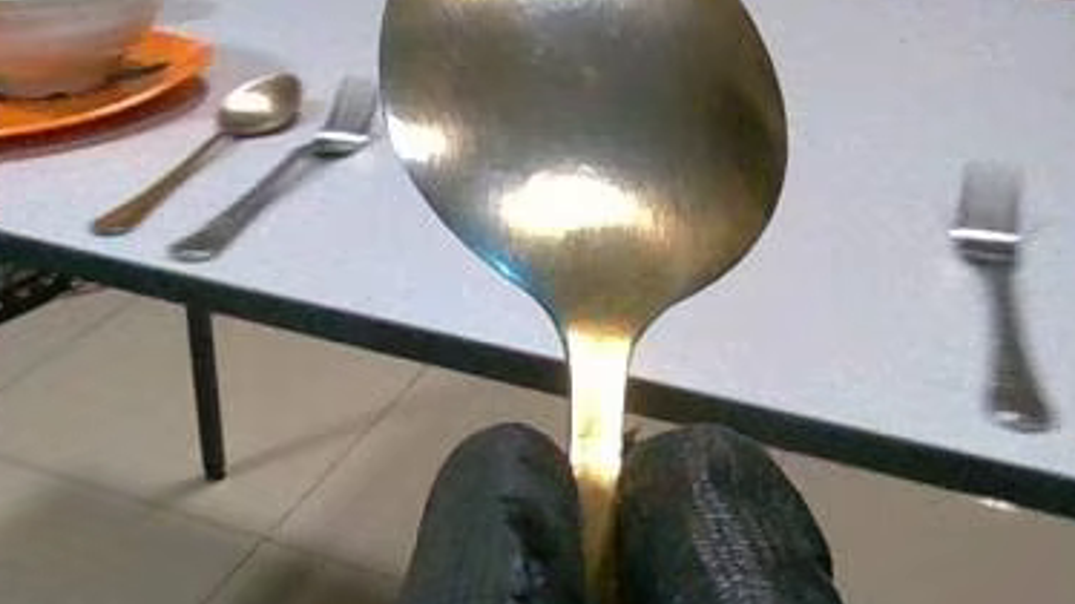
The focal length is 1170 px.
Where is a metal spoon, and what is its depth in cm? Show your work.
Position in the image: (582, 127)
Edges: (504, 275), (786, 151)
Size in the image = √((786 − 504)² + (275 − 151)²) = 308 px
True size ≈ 3.3 cm
Distance from the camera = focal length × true size ÷ size in the image = 1170 × 3.3 ÷ 308 = 12.5 cm
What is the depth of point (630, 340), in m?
0.12
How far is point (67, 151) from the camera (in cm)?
54.1
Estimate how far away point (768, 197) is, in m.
0.12
